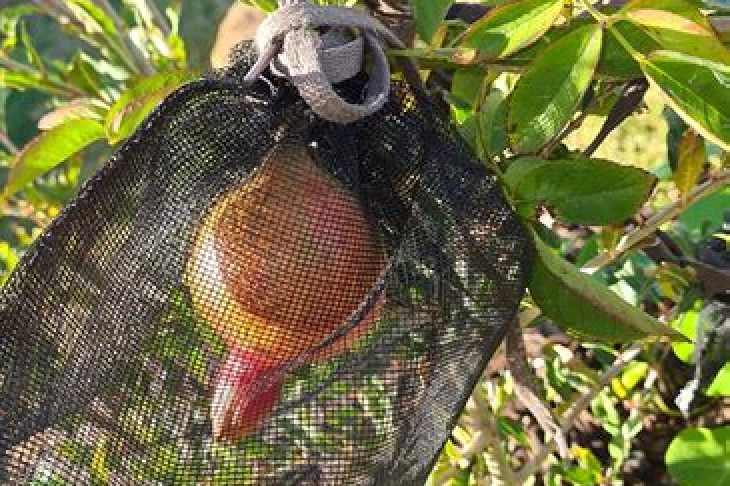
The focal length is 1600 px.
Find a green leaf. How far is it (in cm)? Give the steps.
Location: (587, 303)
Edge pixels: (533, 271), (681, 337)
Size in pixels = √((681 − 533)² + (337 − 271)²) = 162 px
Actual size ≈ 4.8 cm
Distance = focal length × actual size ÷ size in pixels = 1600 × 4.8 ÷ 162 = 47.4 cm
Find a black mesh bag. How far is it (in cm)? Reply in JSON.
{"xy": [193, 377], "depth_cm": 47.0}
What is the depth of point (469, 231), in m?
0.475
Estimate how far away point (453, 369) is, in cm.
48.1
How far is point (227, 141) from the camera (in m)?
0.466
